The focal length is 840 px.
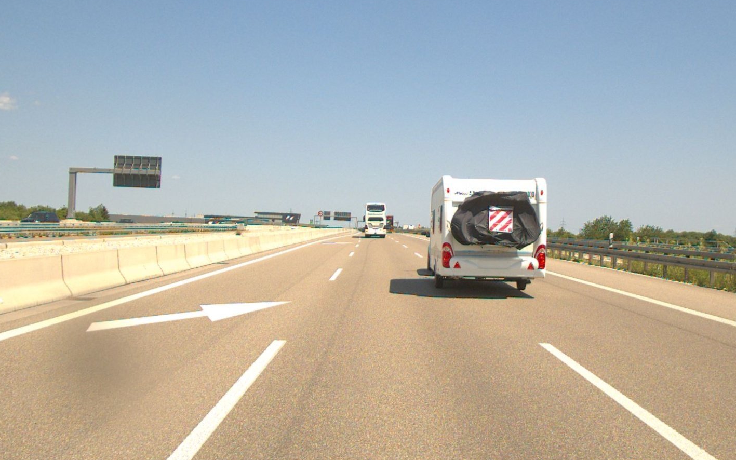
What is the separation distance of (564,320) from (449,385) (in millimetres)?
6089

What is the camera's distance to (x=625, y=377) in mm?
8528

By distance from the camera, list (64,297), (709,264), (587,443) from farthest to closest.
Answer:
(709,264) → (64,297) → (587,443)

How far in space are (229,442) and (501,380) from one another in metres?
3.29

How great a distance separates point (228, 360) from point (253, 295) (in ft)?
27.8

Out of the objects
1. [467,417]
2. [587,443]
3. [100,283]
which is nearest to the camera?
[587,443]

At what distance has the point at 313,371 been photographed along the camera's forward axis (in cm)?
883

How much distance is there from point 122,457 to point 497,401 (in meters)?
3.26

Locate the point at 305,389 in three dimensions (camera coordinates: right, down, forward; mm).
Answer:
(-573, 1406, 7833)

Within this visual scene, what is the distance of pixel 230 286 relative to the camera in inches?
803

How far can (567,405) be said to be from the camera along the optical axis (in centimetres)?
724

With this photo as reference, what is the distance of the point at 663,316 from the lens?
47.4 ft

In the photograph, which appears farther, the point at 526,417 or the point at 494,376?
the point at 494,376

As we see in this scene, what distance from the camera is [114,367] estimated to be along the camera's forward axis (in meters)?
8.96

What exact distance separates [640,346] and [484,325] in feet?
8.78

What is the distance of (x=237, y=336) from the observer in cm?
1146

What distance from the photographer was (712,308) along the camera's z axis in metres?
16.0

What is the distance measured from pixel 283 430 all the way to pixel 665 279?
21.2 metres

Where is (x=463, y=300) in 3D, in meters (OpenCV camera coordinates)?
(1.95, 1.37, 17.08)

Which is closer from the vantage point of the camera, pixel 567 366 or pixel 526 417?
pixel 526 417

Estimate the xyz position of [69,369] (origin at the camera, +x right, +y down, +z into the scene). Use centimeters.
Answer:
(-310, 138, 888)

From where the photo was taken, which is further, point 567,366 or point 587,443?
point 567,366

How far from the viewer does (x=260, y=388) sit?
7805 millimetres
